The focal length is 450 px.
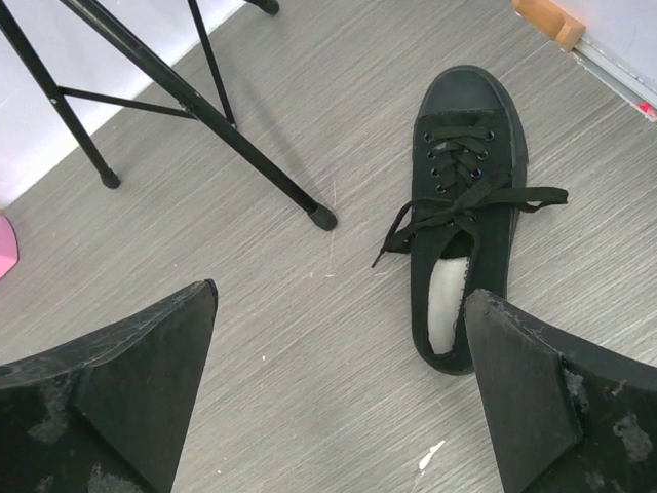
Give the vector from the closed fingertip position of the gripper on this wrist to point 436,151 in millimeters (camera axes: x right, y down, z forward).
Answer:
(82, -92, 195)

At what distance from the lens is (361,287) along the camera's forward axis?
15.23 inches

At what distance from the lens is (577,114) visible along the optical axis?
0.355 meters

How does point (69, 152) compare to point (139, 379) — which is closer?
point (139, 379)

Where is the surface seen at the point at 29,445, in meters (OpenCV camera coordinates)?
(-0.043, 0.029, 0.066)

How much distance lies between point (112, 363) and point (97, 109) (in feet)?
2.012

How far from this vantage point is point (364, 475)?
0.338 m

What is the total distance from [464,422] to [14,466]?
1.019ft

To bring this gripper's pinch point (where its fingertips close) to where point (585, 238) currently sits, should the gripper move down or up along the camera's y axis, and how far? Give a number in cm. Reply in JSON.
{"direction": "up", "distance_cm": 2.3}

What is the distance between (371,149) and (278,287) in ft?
0.518

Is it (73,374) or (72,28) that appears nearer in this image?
(73,374)

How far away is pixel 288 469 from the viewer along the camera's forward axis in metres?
0.364

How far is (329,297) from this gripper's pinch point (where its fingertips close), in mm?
249

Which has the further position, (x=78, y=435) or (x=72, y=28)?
(x=72, y=28)

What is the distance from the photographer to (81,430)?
78 mm

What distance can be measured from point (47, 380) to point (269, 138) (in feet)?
1.413

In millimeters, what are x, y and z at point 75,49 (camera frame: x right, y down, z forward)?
(-304, -237, 543)

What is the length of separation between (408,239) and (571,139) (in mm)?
158

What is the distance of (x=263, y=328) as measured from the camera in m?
0.414

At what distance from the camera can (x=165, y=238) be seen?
1.636ft

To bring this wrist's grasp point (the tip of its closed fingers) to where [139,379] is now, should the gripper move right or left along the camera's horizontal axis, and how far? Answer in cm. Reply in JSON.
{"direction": "left", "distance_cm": 4.5}

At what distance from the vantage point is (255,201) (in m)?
0.463

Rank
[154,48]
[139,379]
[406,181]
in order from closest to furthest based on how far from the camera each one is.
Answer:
[139,379] < [406,181] < [154,48]

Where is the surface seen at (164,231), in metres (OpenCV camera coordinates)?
(-0.182, -0.017, 0.502)

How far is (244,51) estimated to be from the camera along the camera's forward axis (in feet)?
1.768

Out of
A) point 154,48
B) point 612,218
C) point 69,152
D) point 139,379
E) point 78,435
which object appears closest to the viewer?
point 78,435

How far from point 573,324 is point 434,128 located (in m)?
0.180
